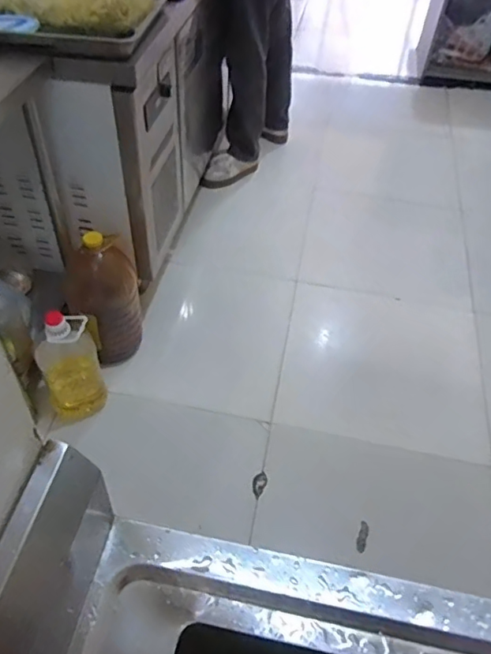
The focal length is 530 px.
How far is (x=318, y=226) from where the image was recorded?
2.201 meters

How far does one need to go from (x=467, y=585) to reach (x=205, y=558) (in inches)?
38.53

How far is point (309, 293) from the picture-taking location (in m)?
1.931

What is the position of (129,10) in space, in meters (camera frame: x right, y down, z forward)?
(-0.261, -0.698, 1.211)

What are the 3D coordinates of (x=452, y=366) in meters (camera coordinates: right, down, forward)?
(0.722, 0.143, 1.914)

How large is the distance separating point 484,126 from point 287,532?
2166 millimetres

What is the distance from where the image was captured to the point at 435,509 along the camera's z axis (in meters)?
1.296

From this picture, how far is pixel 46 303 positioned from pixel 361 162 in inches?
61.31

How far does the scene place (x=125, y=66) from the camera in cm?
116.0

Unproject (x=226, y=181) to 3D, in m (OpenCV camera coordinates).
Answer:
(-0.081, -0.591, 2.212)

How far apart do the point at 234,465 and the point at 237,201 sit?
1244 millimetres

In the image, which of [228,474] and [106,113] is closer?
[106,113]

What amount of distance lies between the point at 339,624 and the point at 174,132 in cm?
141.3

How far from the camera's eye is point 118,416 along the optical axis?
1374 millimetres

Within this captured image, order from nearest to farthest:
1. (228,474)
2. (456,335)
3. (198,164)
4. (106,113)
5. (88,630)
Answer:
(88,630), (106,113), (228,474), (456,335), (198,164)

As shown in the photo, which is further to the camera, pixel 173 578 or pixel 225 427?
pixel 225 427

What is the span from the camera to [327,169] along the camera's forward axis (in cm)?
237.3

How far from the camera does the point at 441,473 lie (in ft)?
4.408

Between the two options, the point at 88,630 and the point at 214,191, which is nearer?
the point at 88,630

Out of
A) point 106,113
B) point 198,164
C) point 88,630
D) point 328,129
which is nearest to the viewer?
point 88,630

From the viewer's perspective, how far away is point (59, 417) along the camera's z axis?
4.589 feet

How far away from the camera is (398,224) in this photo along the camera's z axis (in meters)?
2.199

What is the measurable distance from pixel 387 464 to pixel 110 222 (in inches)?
38.46
